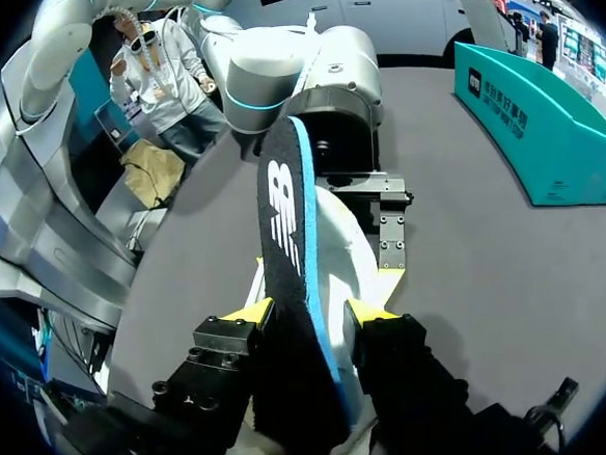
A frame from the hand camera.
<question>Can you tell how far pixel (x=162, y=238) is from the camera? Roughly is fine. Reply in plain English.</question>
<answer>From where the picture was taken, pixel (x=162, y=238) is about 33 cm away.</answer>
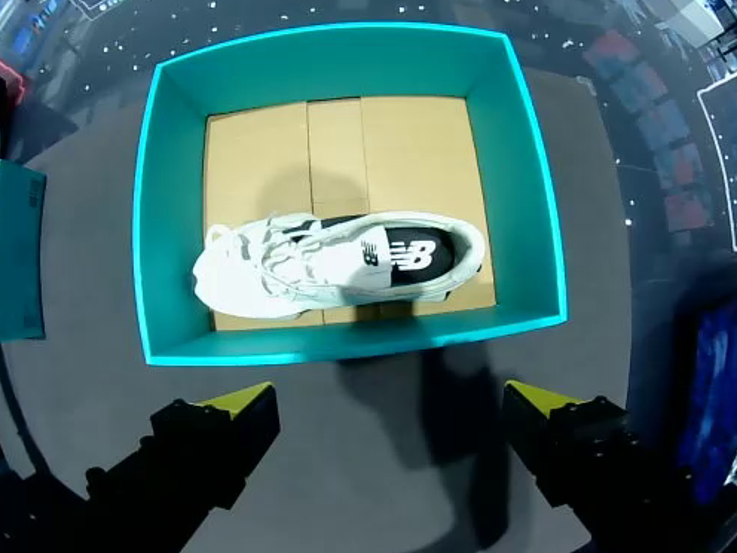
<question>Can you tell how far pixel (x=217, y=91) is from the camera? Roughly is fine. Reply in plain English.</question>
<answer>From where the picture was taken, pixel (x=217, y=91) is about 30 cm away.</answer>
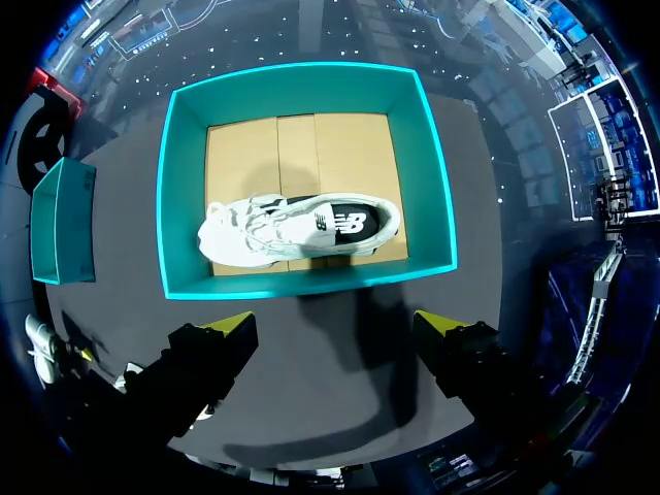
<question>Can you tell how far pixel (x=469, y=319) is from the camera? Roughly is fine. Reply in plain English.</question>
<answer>From where the picture was taken, pixel (x=469, y=319) is about 40 cm away.</answer>
